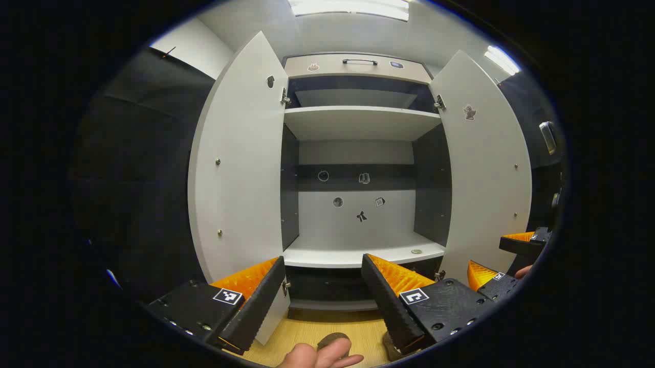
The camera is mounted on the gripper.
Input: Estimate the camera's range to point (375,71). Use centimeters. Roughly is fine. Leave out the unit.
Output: 41
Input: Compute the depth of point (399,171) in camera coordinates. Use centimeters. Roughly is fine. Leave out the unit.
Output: 64
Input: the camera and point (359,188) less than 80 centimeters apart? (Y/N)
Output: Y
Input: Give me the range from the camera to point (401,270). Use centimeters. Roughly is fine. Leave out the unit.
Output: 10
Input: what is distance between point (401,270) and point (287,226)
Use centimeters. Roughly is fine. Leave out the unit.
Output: 43
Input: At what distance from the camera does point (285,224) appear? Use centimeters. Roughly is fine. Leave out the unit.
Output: 48
